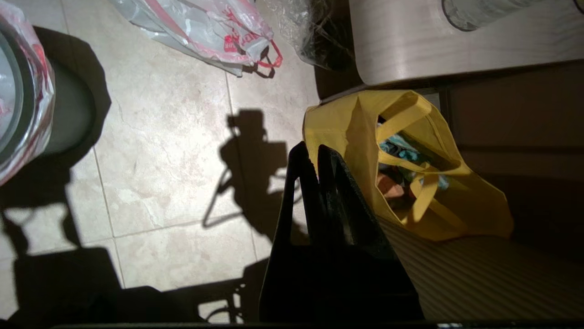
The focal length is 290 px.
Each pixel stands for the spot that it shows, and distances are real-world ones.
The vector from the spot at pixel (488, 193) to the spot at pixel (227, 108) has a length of 554 mm.
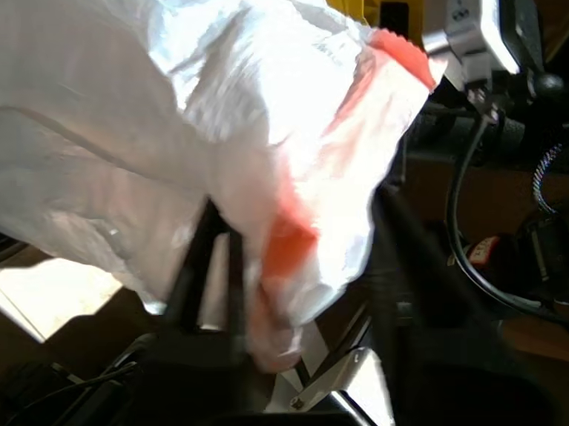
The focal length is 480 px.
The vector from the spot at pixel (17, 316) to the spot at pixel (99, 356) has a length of 136 mm.
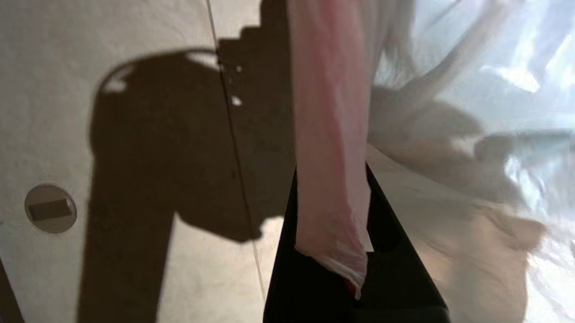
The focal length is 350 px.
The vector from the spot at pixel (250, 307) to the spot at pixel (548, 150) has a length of 344 mm.
